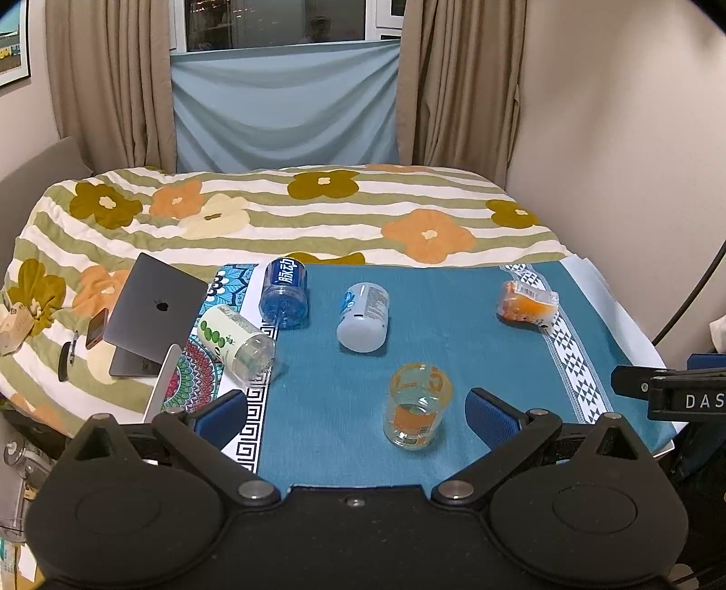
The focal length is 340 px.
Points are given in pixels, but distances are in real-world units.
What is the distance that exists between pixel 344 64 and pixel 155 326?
4.541 ft

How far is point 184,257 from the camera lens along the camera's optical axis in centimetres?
89.5

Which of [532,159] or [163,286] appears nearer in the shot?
[163,286]

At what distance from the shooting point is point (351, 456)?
333 millimetres

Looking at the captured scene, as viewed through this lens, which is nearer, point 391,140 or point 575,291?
point 575,291

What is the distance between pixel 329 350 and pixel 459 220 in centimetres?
80.0

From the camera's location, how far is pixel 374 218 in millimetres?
1038

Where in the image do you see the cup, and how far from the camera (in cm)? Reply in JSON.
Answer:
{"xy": [418, 404], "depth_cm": 28.2}

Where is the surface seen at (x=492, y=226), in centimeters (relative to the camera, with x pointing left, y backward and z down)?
(-45.1, -102.9, -29.4)

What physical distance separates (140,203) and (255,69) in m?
0.80

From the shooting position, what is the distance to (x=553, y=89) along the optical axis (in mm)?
944

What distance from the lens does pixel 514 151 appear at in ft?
4.39

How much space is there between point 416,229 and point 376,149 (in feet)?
2.70

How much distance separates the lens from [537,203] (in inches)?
49.11

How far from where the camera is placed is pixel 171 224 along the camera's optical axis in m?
1.04

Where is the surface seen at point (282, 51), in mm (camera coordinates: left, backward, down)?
(334, -1172, -1206)

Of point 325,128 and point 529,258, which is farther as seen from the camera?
point 325,128

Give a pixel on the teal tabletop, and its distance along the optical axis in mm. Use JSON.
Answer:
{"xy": [454, 327], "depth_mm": 469}

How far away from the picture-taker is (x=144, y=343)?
588 mm
